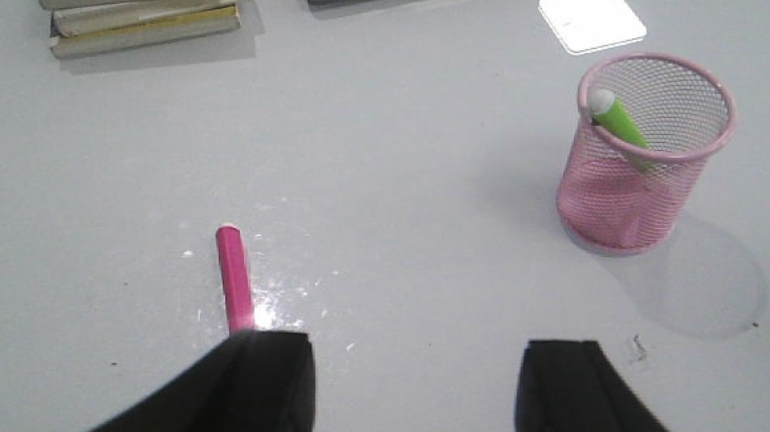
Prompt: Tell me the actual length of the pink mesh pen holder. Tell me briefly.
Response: Looks like 5.0 inches.

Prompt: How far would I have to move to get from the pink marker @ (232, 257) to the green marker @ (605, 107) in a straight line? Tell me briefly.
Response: Approximately 9.5 inches.

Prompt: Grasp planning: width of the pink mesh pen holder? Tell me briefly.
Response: The pink mesh pen holder: about 3.1 inches.

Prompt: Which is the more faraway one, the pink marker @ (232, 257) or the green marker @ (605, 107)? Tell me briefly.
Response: It's the pink marker.

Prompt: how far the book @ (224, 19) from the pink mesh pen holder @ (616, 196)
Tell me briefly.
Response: About 14.4 inches.

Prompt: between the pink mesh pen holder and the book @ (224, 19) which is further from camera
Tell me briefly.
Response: It would be the book.

